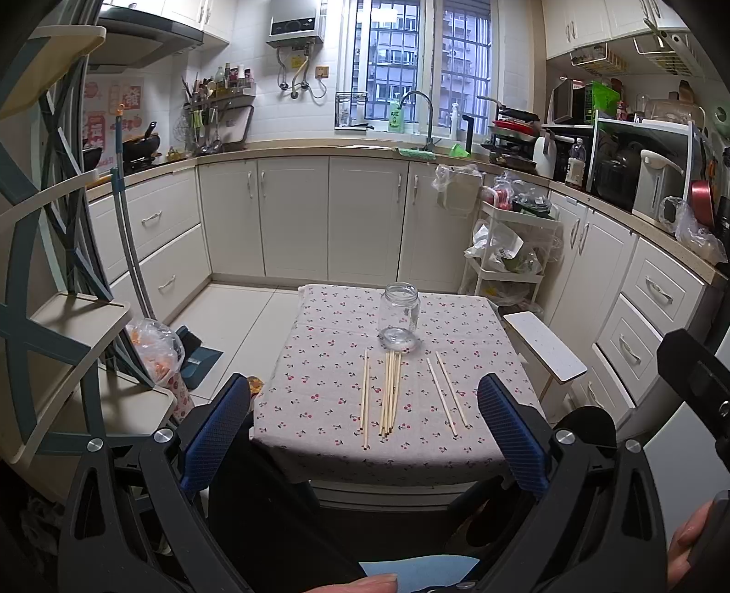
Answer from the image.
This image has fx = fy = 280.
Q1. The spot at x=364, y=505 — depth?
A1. Its depth is about 634 mm.

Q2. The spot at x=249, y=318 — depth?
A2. Its depth is about 1345 mm.

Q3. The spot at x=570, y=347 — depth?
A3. Its depth is about 983 mm.

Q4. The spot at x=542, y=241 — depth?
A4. Its depth is about 1116 mm.

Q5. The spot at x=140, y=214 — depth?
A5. Its depth is about 888 mm.

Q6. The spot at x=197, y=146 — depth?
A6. Its depth is about 1460 mm.

